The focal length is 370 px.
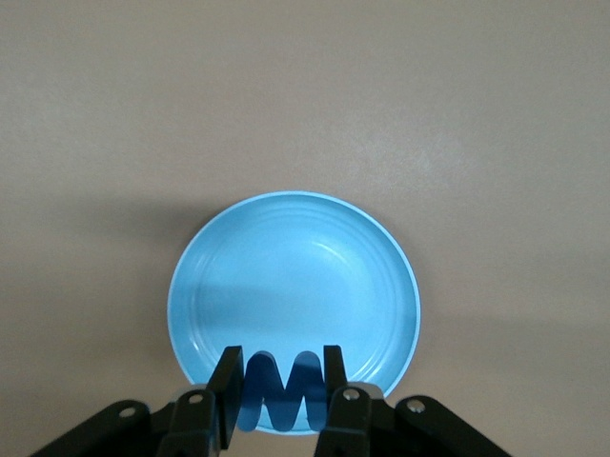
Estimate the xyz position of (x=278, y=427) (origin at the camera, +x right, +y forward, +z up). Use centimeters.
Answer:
(-1.2, 15.1, -8.1)

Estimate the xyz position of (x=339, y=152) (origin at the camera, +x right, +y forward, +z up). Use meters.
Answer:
(0.026, 0.297, 0.062)

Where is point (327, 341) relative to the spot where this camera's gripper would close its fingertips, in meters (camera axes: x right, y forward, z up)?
(0.028, 0.143, -0.033)

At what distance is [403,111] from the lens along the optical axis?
0.962 ft

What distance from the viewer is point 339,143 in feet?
0.971

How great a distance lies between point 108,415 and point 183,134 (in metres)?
0.234

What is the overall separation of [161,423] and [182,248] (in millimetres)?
208

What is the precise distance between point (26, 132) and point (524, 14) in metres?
0.407

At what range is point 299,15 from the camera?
0.286 m

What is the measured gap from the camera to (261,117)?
294 mm

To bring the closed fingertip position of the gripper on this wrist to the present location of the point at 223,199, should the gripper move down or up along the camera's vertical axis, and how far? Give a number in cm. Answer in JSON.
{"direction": "up", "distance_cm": 8.5}

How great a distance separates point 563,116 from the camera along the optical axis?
293 millimetres

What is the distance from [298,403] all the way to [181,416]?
5.2 cm

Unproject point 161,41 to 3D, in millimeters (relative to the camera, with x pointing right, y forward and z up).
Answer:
(-114, 288, 149)

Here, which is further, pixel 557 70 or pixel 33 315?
pixel 33 315

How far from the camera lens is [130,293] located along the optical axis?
31.0cm

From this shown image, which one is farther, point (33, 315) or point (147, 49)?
point (33, 315)

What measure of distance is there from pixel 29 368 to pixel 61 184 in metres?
0.164

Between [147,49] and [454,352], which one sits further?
[454,352]

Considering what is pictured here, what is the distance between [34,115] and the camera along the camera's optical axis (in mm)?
294

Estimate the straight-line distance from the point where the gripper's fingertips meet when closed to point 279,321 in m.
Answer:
0.143

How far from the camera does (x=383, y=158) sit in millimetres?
297

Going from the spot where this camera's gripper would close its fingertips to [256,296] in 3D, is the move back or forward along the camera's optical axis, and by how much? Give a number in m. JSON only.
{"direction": "forward", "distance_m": 0.139}

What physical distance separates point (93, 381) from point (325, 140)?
287mm

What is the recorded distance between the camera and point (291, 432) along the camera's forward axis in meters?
0.300
